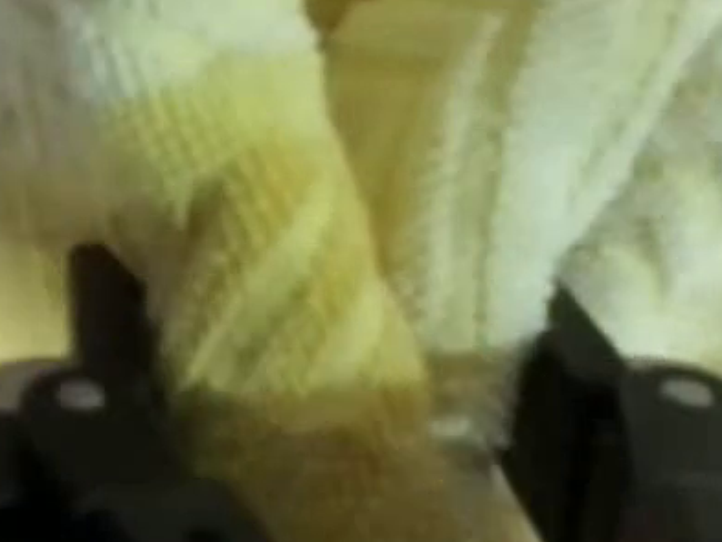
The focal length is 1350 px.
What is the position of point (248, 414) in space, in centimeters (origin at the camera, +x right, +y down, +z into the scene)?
(-1.1, 1.4, 13.7)

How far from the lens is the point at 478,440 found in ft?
0.475

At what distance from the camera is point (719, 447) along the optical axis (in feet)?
0.395

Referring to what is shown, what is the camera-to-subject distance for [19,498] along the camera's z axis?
0.361 feet

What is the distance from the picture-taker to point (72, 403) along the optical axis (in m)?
0.119

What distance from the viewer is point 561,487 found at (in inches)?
5.40

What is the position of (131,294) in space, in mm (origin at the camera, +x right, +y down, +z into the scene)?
(-24, 3, 141)

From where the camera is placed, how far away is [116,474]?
0.352 feet

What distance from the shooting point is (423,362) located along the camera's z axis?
0.469 ft

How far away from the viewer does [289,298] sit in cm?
13.6

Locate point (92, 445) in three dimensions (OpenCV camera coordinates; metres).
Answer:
(-0.022, 0.015, 0.112)

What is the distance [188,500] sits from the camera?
9.8 centimetres
